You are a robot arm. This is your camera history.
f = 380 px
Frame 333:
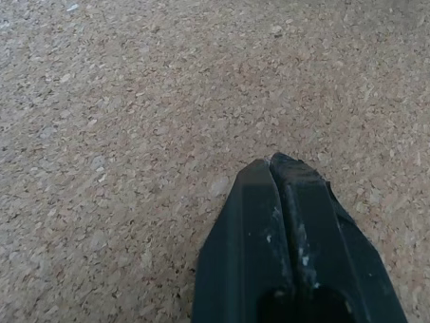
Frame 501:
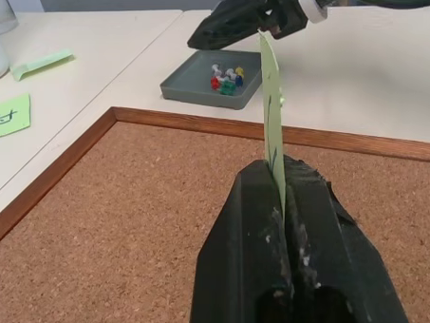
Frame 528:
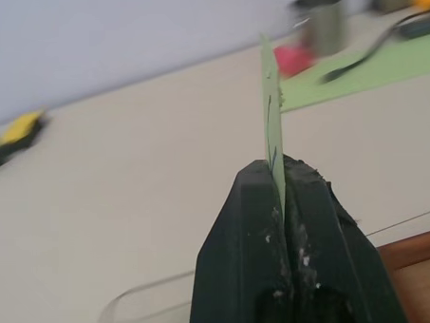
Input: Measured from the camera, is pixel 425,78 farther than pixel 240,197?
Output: yes
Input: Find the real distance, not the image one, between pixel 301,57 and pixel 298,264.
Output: around 0.485 m
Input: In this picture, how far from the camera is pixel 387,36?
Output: around 0.524 m
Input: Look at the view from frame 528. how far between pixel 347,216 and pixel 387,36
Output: around 0.545 m
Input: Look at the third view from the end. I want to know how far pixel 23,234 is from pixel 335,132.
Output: around 0.091 m
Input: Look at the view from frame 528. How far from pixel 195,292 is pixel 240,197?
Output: around 0.020 m
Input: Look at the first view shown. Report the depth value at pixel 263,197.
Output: around 0.079 m
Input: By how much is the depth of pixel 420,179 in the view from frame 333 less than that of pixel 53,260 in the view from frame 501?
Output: 0.122 m
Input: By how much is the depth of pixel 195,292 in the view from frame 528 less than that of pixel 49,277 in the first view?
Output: 0.031 m
